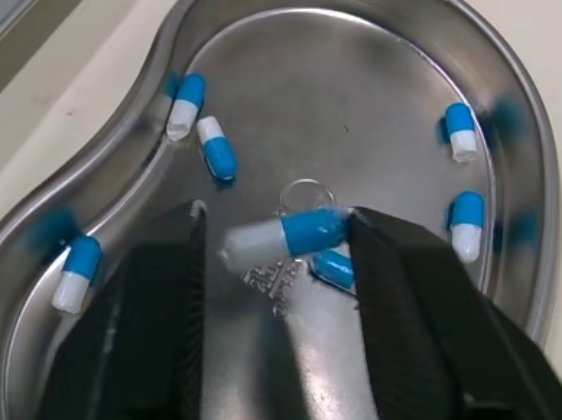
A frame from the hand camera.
true distance point [48, 44] to point [559, 339]: 17.1 cm
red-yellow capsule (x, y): can't see any red-yellow capsule
point [41, 256] range from camera: 13.2 cm
